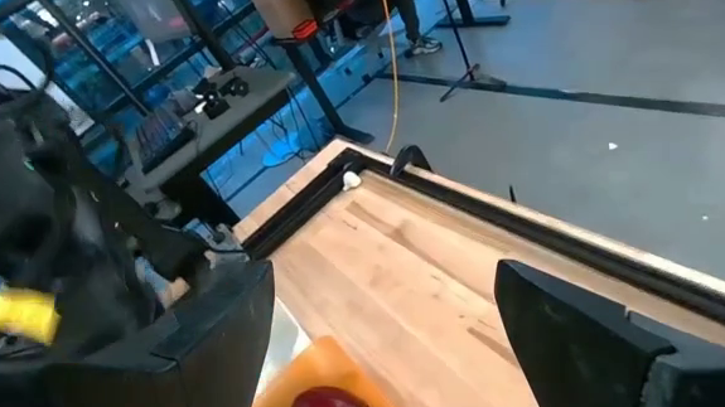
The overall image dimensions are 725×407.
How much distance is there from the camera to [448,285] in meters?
0.53

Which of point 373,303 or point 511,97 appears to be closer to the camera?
point 373,303

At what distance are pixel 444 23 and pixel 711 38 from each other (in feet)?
6.57

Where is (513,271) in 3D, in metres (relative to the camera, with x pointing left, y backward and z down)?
(-0.036, -0.097, 0.016)

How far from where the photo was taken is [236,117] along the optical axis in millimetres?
1011

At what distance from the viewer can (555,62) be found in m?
2.34

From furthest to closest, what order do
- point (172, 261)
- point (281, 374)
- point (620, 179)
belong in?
point (620, 179) → point (172, 261) → point (281, 374)

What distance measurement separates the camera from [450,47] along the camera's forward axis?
3145 millimetres

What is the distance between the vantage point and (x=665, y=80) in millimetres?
1837

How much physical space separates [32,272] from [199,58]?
12.339 ft

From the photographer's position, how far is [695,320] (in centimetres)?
37.1

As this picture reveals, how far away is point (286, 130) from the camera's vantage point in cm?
333.6

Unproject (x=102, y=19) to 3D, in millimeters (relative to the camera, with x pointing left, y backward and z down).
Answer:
(1998, -3106, -1415)

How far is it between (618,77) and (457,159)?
85.4 centimetres

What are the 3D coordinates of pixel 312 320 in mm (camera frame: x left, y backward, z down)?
(74, -595, 171)

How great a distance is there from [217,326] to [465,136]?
2.29 meters

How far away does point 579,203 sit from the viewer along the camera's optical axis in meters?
1.58

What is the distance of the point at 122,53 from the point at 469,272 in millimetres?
3629

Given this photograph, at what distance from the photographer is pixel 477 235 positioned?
564 mm

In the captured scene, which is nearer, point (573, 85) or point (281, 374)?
point (281, 374)

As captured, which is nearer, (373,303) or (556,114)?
(373,303)

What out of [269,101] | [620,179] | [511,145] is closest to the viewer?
[269,101]

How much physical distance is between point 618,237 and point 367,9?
2.30 metres
